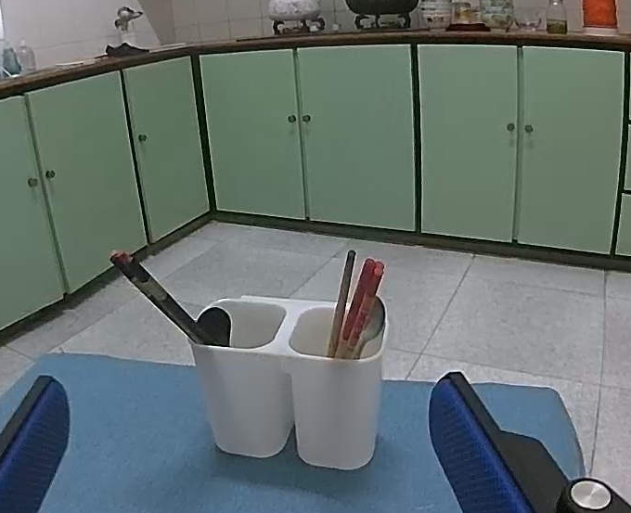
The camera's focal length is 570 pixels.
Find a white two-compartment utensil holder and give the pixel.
(296,396)
